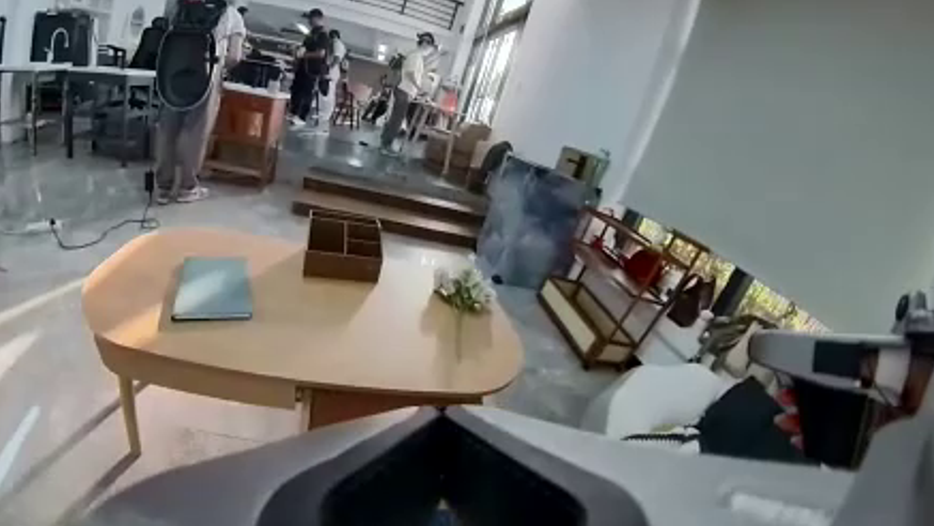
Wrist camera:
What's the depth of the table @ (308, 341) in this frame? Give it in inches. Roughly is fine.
Roughly 22 in.
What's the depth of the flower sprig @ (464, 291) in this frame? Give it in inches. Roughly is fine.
Roughly 32 in.
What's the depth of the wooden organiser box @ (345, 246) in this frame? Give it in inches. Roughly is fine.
Roughly 31 in.
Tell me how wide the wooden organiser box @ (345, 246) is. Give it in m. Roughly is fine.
Somewhere near 0.20 m.
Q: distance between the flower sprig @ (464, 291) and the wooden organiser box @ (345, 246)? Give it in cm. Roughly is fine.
Best guess: 32 cm.
